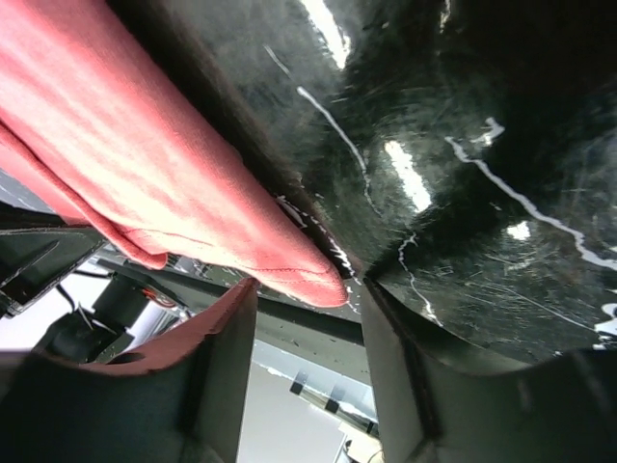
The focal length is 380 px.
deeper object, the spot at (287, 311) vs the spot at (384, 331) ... The spot at (287, 311)
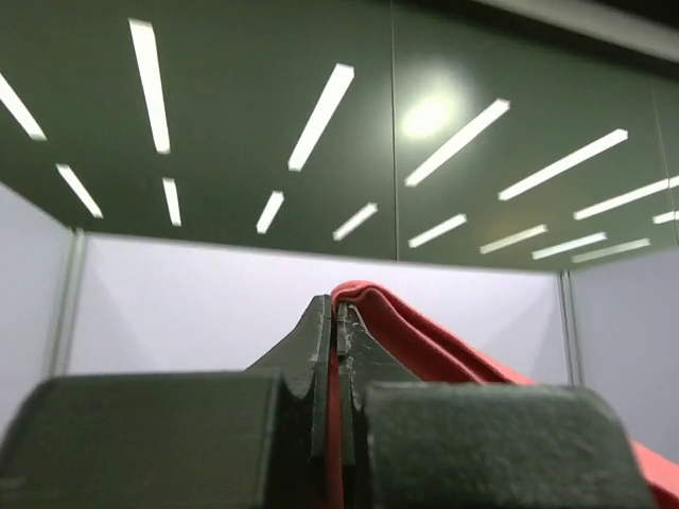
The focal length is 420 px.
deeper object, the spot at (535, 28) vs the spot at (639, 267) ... The spot at (535, 28)
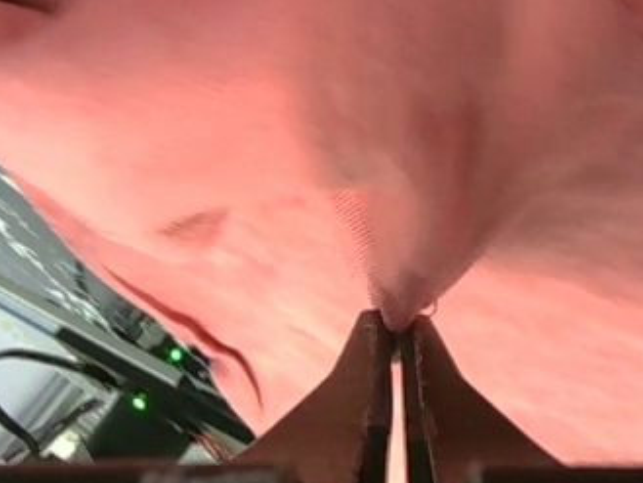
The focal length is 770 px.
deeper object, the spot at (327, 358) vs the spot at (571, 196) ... The spot at (327, 358)
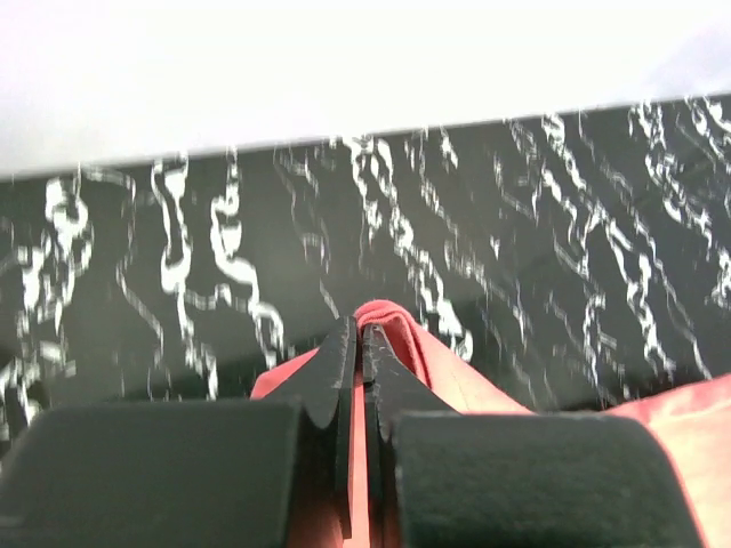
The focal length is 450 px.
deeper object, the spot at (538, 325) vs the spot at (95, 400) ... The spot at (538, 325)
